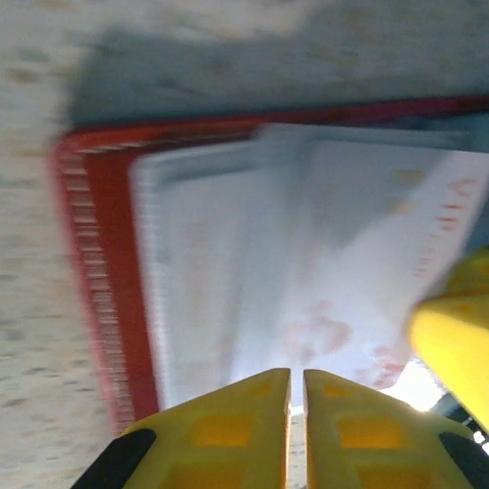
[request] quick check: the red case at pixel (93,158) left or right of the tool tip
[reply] Left
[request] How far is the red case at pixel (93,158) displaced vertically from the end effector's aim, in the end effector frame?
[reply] Up 2.2 inches
